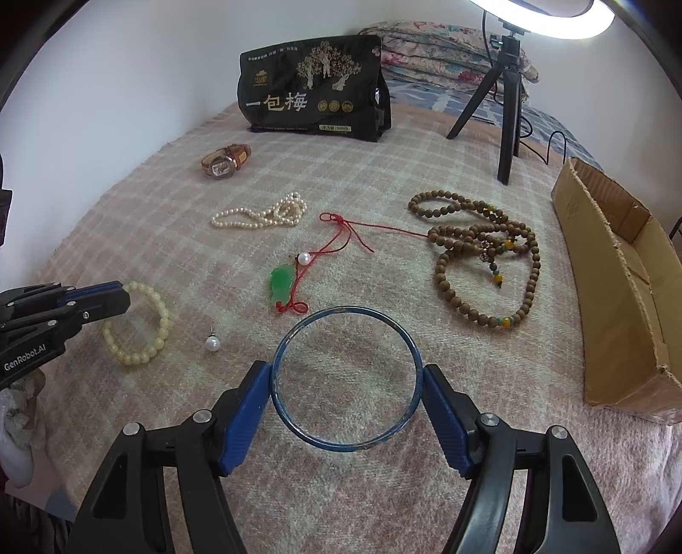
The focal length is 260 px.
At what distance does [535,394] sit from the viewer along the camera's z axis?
0.110 metres

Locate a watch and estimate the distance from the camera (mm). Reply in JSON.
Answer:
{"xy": [226, 161], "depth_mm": 253}

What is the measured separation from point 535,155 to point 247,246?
47.1cm

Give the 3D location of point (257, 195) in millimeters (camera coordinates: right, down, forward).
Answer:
(-81, -95, 227)

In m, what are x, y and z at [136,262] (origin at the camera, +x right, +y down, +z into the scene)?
(-0.194, -0.031, 0.189)

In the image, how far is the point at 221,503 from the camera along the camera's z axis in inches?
1.55

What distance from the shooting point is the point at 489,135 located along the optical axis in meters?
0.341

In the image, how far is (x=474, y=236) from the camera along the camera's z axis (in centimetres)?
16.8

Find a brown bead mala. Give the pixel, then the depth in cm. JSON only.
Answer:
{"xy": [482, 256], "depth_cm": 15.9}

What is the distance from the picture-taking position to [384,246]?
0.177 m

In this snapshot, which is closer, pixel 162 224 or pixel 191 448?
pixel 191 448

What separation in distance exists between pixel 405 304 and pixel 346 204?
0.346ft

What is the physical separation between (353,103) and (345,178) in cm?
13.4

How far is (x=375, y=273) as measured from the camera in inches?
6.46

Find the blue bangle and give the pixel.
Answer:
(299, 430)

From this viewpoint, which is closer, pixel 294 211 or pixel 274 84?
pixel 294 211

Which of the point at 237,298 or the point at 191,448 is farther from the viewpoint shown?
the point at 237,298

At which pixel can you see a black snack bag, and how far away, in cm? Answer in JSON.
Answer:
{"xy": [315, 104], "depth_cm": 28.8}

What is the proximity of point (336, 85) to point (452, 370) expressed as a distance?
13.58 inches

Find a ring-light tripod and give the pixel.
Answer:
(507, 98)

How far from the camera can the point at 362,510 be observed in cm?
8.8

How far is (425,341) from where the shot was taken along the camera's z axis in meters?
0.136

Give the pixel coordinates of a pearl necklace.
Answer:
(260, 215)
